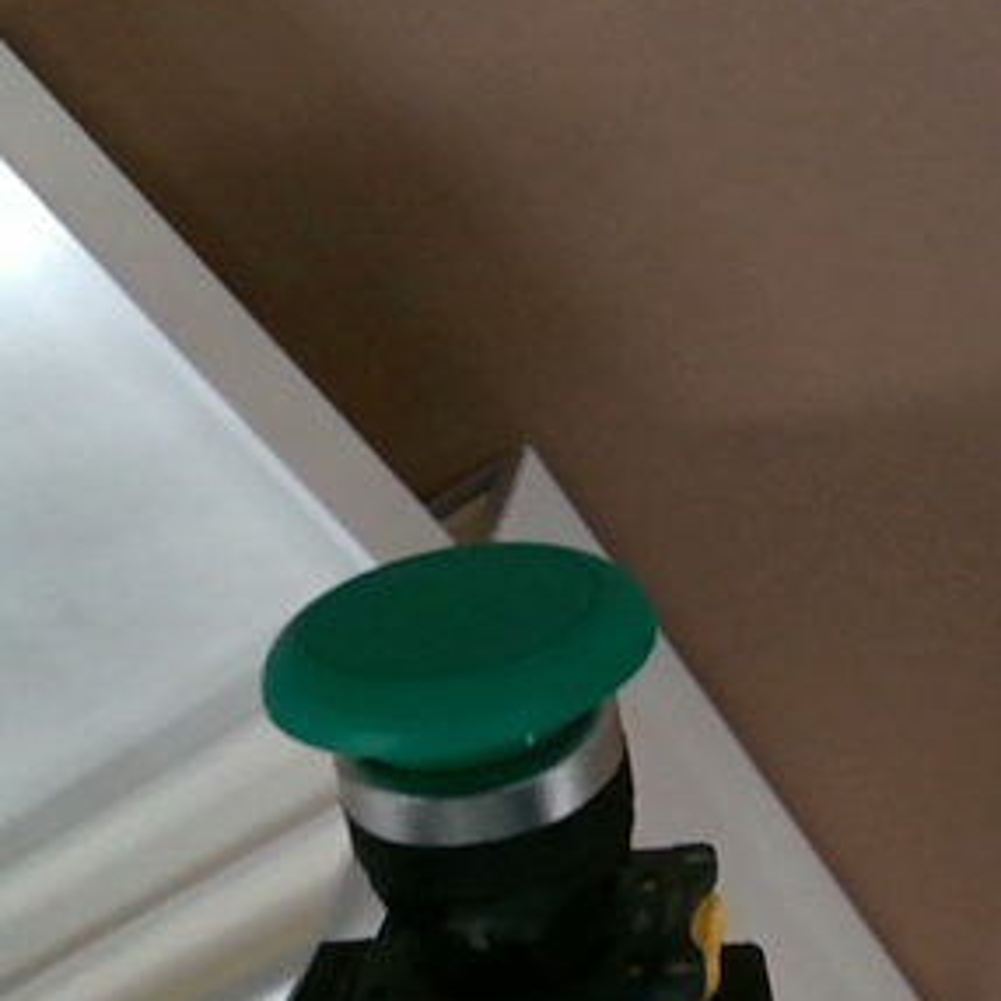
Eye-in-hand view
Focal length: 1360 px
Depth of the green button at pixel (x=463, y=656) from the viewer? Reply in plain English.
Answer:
The green button at pixel (x=463, y=656) has a depth from the camera of 12.5 cm.
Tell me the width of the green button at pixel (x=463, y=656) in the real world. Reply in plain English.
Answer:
A grasp on the green button at pixel (x=463, y=656) requires a jaw opening of about 3.6 cm.
